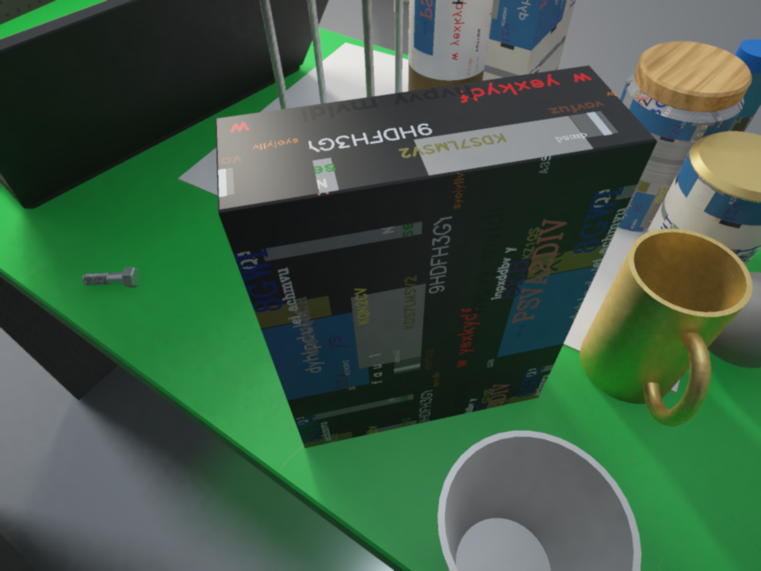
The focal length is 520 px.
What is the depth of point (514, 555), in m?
0.304
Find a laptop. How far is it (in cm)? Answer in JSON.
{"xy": [130, 82], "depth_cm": 43.8}
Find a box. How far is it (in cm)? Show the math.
Location: (425, 240)
Edge pixels: (245, 285), (615, 232)
Size in the image = √((615 - 245)² + (285 - 232)²) = 374 px
True size ≈ 16.6 cm
Distance = focal length · true size / size in the image = 520 · 16.6 / 374 = 23.1 cm
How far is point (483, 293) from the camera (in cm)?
25.5
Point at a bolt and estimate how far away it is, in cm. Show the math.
Location: (116, 277)
Edge pixels: (82, 277), (140, 277)
Size in the image = 140 - 82 = 58 px
True size ≈ 4.7 cm
Distance = focal length · true size / size in the image = 520 · 4.7 / 58 = 42.1 cm
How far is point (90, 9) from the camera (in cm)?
34.7
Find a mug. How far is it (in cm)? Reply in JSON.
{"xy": [659, 331], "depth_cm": 30.1}
